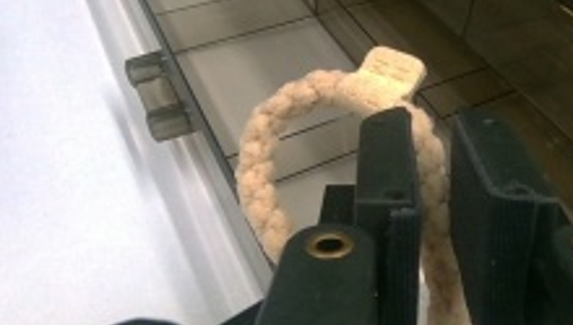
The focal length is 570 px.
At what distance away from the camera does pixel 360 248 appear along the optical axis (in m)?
0.067

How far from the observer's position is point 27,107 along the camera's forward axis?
0.646 feet

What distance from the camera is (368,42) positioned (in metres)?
0.215

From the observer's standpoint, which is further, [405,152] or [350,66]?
[350,66]

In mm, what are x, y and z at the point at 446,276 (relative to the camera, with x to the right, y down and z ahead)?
(25, 18, 86)

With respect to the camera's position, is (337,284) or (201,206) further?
(201,206)

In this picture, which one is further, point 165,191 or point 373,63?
point 165,191

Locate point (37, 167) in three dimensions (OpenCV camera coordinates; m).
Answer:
(-0.072, 0.001, 0.180)

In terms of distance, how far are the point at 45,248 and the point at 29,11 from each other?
11.4 centimetres

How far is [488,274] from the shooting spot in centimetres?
7.3

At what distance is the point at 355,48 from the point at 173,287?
0.112 metres

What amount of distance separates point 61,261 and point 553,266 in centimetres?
13.1

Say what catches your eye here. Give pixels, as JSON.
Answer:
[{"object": "cream braided cord bracelet", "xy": [339, 159]}]

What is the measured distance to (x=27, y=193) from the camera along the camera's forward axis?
0.570 feet

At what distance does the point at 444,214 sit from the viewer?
8.9cm

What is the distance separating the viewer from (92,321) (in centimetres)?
14.8

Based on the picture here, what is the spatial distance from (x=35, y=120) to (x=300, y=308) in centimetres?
15.9

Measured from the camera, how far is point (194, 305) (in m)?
0.150
